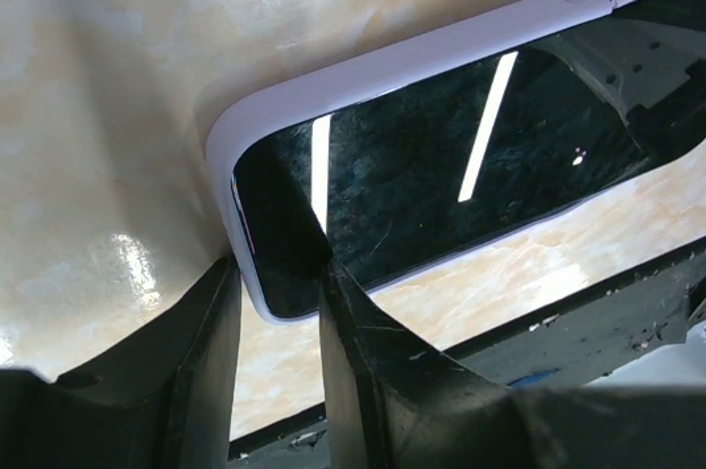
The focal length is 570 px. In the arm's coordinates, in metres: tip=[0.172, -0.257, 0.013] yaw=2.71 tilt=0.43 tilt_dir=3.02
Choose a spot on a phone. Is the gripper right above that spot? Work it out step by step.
Phone: at (403, 154)
Spot straight below the gripper: (274, 274)
Offset right in the image: about 0.028 m
Offset up in the image: about 0.037 m
Image right, in the arm's axes = (cos(yaw), sin(yaw)) = (cos(2.71), sin(2.71)) = (-0.908, 0.418)
Image up, in the arm's axes = (-sin(yaw), cos(yaw)) = (-0.418, -0.908)
Move = offset right * image right + offset up * image up = 0.028 * (-0.908, 0.418) + 0.037 * (-0.418, -0.908) = (-0.041, -0.022) m
New position = tip + move = (0.172, -0.257) + (-0.041, -0.022) = (0.131, -0.279) m
Distance to move = sqrt((-0.041)^2 + (-0.022)^2) = 0.047 m
Lined up (within 0.02 m)? 0.047 >= 0.02, so no
